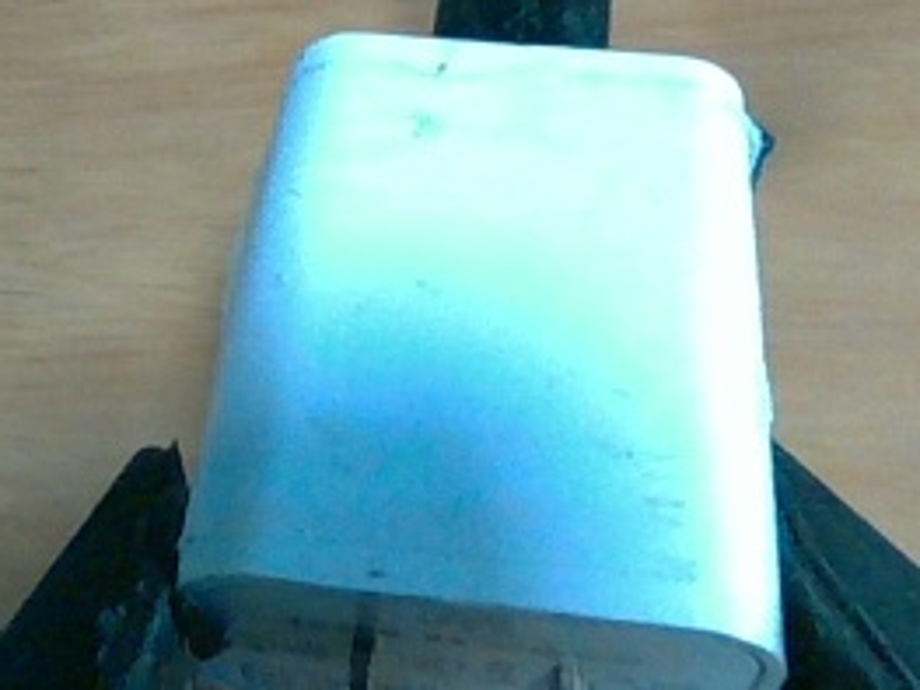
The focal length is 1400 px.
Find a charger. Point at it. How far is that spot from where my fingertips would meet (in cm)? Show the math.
Where the fingertips would meet: pixel (424, 529), depth ≈ 10.2 cm
Charger: pixel (480, 509), depth ≈ 8.1 cm
Forward = object depth - fingertip depth = 8.1 - 10.2 = -2.1 cm
Right of the fingertips ≈ 0.1 cm
Down from the fingertips ≈ -0.5 cm
Distance = √(forward² + right² + down²) = √((-2.1)² + 0.1² + (-0.5)²) = 2.2 cm
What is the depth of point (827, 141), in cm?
18.6
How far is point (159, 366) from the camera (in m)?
0.16
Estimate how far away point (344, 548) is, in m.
0.08
